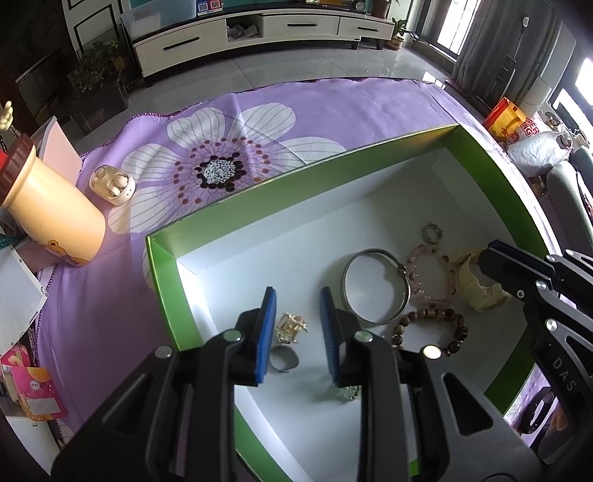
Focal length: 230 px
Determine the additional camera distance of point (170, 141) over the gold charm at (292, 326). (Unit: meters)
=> 0.075
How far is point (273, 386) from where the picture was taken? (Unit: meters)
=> 0.135
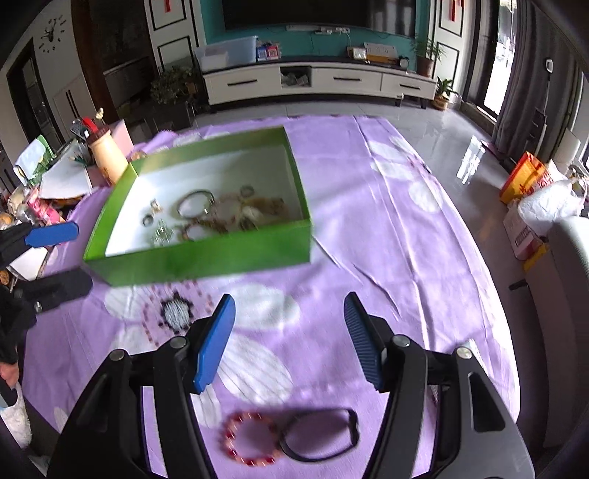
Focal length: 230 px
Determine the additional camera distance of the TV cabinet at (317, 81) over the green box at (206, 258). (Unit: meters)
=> 1.256
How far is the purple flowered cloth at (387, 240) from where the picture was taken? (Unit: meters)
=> 0.273
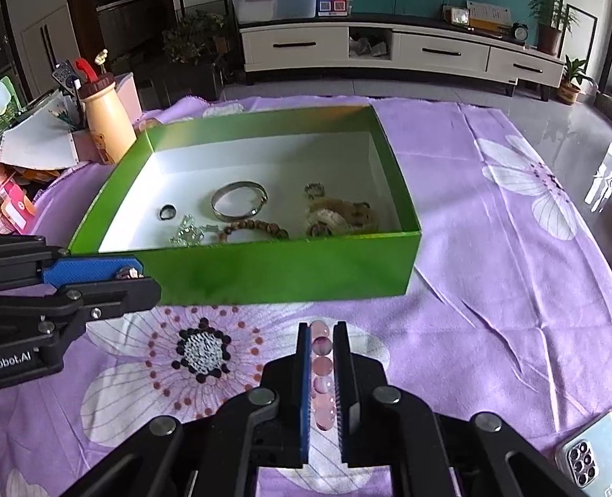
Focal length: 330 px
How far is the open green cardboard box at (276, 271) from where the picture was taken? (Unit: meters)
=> 0.226
